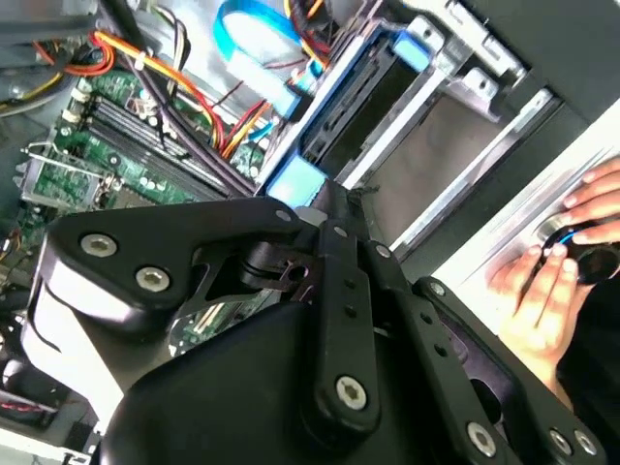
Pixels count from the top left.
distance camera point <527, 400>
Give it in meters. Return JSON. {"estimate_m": 0.086}
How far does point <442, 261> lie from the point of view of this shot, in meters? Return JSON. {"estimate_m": 0.205}
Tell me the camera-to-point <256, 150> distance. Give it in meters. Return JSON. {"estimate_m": 0.333}
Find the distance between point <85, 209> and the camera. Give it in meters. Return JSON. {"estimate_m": 0.355}
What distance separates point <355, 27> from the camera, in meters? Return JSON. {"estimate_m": 0.230}
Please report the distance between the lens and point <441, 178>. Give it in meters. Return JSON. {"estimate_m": 0.246}
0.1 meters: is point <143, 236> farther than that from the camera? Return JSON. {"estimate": false}
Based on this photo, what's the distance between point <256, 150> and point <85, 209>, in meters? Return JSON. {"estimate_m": 0.171}
